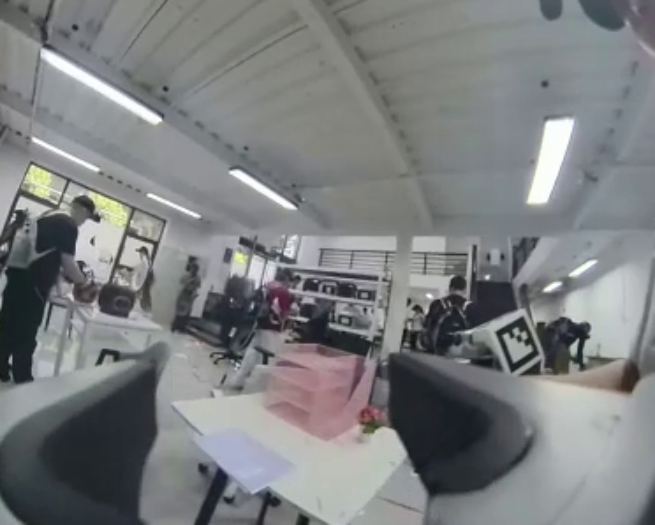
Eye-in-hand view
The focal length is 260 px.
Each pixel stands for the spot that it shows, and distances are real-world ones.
Can you measure the spot at <168, 133> to the spot at <85, 150>? Round it. Tell me briefly.
Answer:
Just about 1.9 m.
Locate the organizer with one point.
Answer:
<316, 393>
State how much farther from the camera the spot at <478, 224> is than the spot at <490, 161>. Round it. Tell me briefly.
Answer:
1.3 m, approximately.
